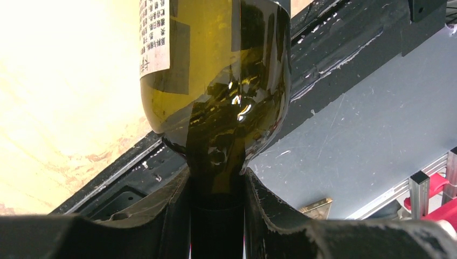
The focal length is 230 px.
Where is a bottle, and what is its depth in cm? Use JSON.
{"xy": [214, 42], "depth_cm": 8.6}
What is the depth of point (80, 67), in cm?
20.9
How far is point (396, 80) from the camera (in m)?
0.348
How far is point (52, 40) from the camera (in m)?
0.190
